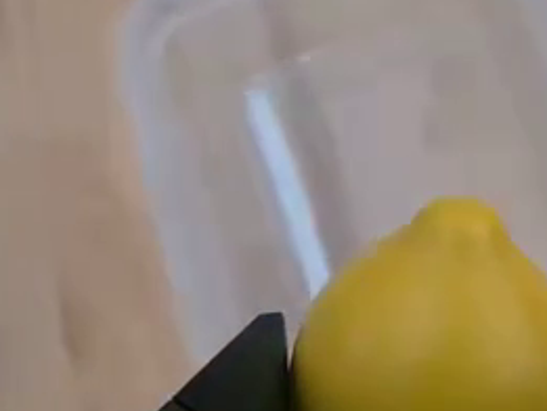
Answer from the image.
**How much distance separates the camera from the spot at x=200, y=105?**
Approx. 352 mm.

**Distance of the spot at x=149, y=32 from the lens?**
Approx. 291 mm.

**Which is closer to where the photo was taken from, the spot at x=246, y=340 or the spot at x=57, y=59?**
The spot at x=246, y=340.

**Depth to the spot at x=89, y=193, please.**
Approx. 365 mm.

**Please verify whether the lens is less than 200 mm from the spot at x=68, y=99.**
No.

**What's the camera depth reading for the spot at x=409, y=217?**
Approx. 308 mm.

